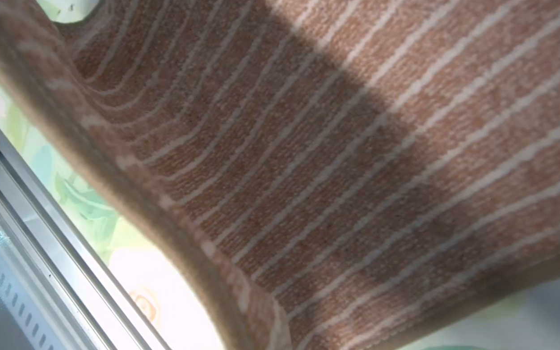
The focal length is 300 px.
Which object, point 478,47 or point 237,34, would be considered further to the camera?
point 237,34

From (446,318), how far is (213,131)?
0.402ft

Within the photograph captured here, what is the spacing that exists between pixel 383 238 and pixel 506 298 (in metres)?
0.045

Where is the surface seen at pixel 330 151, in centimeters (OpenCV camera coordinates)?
(2.0, -0.9, 12.8)

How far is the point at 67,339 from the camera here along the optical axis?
0.723ft

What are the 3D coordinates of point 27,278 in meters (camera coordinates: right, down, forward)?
(-0.216, 0.083, 0.230)

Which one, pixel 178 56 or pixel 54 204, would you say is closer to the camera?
pixel 178 56

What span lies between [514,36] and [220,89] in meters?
0.106

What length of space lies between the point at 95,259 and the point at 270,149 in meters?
0.155

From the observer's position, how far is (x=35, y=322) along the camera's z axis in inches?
9.20

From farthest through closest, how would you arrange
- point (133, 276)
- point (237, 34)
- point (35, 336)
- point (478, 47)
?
point (35, 336)
point (133, 276)
point (237, 34)
point (478, 47)

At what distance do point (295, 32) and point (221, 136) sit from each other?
0.172ft

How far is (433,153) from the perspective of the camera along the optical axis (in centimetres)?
11.6

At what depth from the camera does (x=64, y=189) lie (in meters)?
0.201

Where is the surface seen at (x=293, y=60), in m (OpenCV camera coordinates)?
(0.005, -0.043, 0.127)

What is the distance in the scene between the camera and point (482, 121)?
11.0cm

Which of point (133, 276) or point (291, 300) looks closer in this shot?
point (291, 300)

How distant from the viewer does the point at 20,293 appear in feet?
0.779

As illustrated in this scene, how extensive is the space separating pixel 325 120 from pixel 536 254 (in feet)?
0.277

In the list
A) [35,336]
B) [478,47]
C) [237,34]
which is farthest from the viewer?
[35,336]

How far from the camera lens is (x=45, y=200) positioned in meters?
0.211

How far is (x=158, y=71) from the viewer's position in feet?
0.494

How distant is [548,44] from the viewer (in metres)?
0.102
